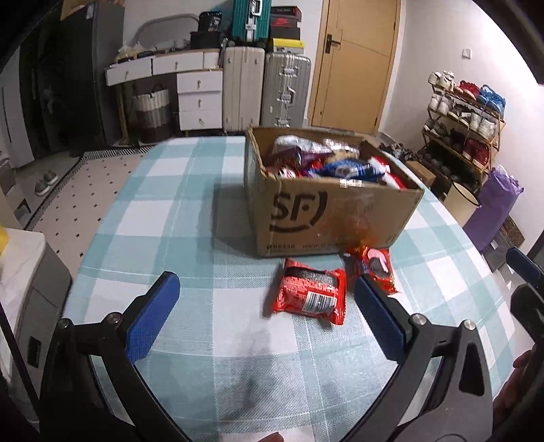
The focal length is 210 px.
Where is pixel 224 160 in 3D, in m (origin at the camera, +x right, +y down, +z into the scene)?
(-0.107, -0.135, 0.511)

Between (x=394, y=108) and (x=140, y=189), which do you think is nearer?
(x=140, y=189)

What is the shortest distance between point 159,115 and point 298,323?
2.176 meters

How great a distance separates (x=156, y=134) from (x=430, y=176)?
2739 mm

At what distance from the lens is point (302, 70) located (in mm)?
1595

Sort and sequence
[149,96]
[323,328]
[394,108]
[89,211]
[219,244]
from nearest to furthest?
1. [323,328]
2. [219,244]
3. [89,211]
4. [149,96]
5. [394,108]

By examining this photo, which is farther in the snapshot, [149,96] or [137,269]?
[149,96]

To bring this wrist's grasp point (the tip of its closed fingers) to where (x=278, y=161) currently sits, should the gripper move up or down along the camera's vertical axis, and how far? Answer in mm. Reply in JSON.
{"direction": "up", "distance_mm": 123}

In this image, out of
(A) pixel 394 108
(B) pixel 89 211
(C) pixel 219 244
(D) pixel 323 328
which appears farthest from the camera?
(A) pixel 394 108

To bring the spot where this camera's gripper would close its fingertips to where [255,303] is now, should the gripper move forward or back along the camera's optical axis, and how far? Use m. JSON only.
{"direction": "forward", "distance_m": 0.114}

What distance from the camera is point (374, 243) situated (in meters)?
0.296

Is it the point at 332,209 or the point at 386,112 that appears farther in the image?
the point at 386,112

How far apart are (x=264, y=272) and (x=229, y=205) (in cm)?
15.2

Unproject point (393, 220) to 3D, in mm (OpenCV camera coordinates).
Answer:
(184, 10, 265)

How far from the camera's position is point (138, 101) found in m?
1.550

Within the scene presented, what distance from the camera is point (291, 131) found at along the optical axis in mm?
359

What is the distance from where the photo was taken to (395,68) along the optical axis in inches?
80.18

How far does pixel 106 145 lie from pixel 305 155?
7.746ft

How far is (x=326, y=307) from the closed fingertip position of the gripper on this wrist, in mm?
133

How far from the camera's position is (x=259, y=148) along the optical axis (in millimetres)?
370

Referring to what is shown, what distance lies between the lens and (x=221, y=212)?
0.365m

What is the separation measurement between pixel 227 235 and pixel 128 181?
11.82 inches

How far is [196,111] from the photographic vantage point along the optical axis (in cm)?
176.2

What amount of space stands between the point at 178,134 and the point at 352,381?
2.344 meters

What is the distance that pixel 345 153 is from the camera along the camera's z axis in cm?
37.7

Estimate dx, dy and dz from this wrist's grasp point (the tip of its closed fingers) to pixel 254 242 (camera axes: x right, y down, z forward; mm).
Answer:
(-19, 9, 189)

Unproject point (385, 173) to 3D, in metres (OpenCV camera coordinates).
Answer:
(0.192, -0.067, 0.299)
